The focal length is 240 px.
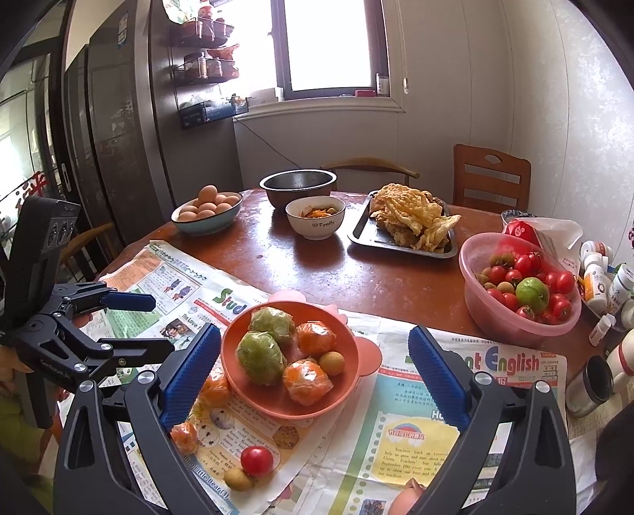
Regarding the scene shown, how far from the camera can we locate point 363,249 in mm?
429

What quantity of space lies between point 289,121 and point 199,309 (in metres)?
1.14

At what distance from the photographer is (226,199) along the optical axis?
557mm

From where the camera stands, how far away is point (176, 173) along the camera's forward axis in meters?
0.84

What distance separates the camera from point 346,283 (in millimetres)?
359

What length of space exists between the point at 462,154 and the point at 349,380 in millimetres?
1046

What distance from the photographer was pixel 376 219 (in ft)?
1.57

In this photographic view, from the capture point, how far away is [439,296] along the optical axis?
1.040 feet

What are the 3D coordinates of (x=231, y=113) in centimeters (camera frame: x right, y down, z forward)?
(-37.3, -67.1, 90.7)

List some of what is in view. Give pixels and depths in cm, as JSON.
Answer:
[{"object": "orange bowl", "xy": [249, 397], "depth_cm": 19.7}]

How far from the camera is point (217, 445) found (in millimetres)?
170

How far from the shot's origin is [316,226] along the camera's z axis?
1.393 ft

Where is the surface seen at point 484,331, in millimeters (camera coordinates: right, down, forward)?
(219, 91, 249)

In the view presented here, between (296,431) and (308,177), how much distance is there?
60.6 centimetres

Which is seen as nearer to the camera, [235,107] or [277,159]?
[235,107]

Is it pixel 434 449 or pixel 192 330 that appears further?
pixel 192 330

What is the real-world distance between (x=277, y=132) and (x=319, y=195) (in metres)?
0.87

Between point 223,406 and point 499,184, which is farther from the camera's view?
point 499,184
